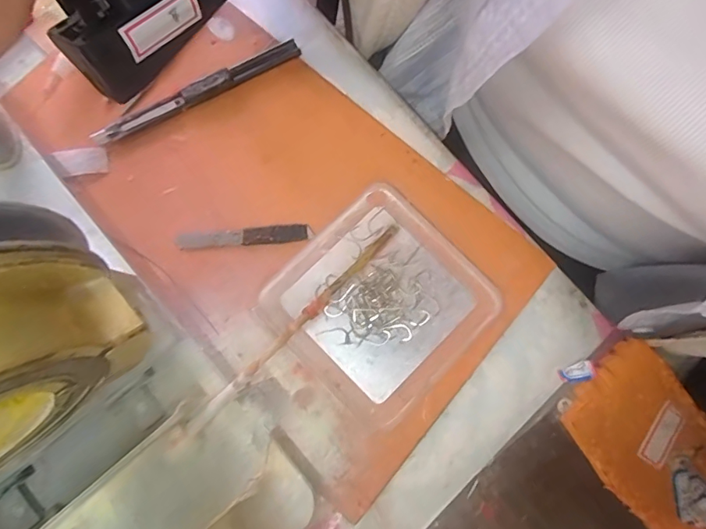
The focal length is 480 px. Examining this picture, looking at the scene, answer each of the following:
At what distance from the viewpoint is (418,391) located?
0.278 m

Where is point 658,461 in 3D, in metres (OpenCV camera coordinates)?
(0.173, 0.111, 0.267)

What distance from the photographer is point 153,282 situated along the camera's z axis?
28.9 cm

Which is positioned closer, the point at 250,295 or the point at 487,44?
the point at 487,44

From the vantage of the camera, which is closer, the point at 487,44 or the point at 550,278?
the point at 487,44

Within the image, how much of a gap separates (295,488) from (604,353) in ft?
0.630

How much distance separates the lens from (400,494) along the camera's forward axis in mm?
273

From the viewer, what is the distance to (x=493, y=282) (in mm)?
287

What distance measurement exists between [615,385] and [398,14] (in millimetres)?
263

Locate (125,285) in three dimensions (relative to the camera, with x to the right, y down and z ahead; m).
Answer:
(-0.113, 0.010, 0.246)

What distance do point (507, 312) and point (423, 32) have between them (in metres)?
0.181

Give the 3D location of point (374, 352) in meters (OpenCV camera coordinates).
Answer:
(0.012, 0.050, 0.278)

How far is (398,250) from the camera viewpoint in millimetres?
288

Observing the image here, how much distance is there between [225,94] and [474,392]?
238mm

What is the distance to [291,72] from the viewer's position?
1.004ft

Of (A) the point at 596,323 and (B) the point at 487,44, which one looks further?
(A) the point at 596,323

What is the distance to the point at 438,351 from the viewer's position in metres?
0.282

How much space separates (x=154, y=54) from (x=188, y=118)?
108mm

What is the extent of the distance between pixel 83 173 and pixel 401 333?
8.32 inches

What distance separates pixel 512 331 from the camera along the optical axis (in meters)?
0.287

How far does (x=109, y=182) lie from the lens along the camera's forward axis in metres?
0.296
